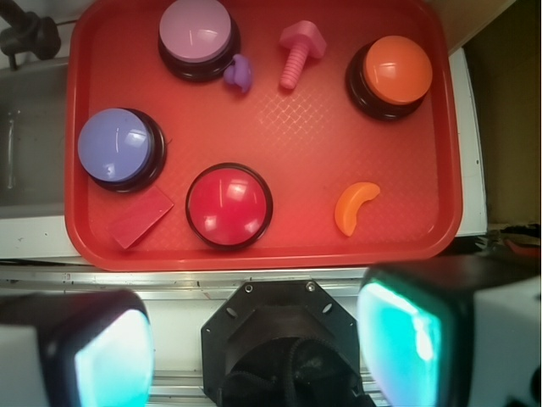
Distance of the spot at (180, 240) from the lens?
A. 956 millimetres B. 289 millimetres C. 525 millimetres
B. 289 millimetres
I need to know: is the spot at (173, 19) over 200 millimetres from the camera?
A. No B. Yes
B. Yes
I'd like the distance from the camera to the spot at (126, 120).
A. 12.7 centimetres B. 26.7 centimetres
B. 26.7 centimetres
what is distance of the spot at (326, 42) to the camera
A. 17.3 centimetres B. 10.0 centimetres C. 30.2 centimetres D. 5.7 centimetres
C. 30.2 centimetres
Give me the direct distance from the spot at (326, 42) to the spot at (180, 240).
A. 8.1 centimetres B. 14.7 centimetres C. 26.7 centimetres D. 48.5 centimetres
C. 26.7 centimetres
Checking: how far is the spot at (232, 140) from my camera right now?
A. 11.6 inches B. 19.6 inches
A. 11.6 inches
